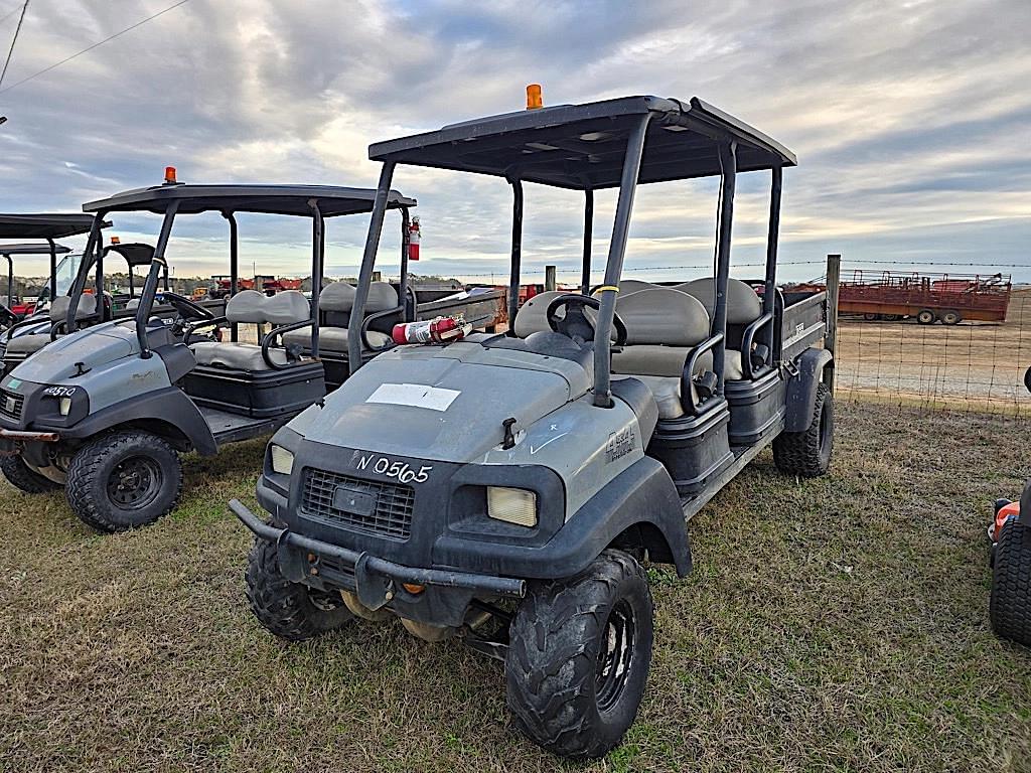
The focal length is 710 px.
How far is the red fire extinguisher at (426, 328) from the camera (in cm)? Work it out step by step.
Edge pixels: (391, 333), (472, 327)
Actual size ≈ 32.8 cm
Size in the image = √((472 − 391)² + (333 − 327)²) = 81 px
Depth = focal length × actual size ÷ size in the image = 710 × 32.8 ÷ 81 = 287.5 cm
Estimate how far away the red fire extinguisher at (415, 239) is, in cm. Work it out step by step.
Edge pixels: (415, 216), (414, 261)
Actual size ≈ 36.8 cm
Size in the image = √((415 − 414)² + (261 − 216)²) = 45 px
Depth = focal length × actual size ÷ size in the image = 710 × 36.8 ÷ 45 = 580.6 cm
